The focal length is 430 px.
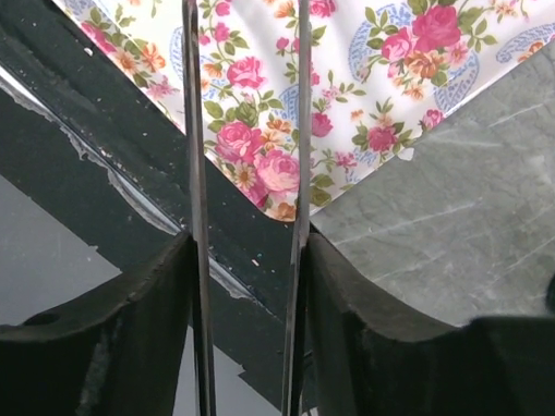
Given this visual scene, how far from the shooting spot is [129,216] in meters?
0.270

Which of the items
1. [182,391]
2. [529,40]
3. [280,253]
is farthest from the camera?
[182,391]

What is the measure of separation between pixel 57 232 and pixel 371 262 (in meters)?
0.209

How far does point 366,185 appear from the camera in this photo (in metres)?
0.269

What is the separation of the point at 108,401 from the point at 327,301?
44 mm

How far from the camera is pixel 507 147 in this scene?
0.259 meters

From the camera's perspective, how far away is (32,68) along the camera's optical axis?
22.8 centimetres

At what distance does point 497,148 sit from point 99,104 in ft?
0.776

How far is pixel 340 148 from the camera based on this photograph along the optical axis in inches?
9.99

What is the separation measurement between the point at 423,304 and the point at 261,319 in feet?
0.383

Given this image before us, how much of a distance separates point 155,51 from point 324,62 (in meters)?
0.092

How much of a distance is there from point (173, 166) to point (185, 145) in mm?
16

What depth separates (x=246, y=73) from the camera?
232 mm

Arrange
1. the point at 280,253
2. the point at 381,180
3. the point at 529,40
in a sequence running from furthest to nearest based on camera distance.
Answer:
the point at 280,253, the point at 381,180, the point at 529,40

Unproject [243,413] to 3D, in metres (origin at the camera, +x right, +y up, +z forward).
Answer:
(-0.028, -0.168, 0.357)

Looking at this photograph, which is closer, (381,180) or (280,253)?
(381,180)

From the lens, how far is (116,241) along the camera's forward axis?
0.914ft

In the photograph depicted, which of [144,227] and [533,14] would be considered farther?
[144,227]

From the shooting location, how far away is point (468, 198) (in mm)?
274

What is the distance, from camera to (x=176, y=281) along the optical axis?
0.109 metres

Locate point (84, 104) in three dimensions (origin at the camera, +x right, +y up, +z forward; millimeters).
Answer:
(-111, 60, 240)

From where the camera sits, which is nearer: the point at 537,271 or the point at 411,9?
the point at 411,9

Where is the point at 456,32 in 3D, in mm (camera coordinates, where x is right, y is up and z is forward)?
(95, 93, 224)
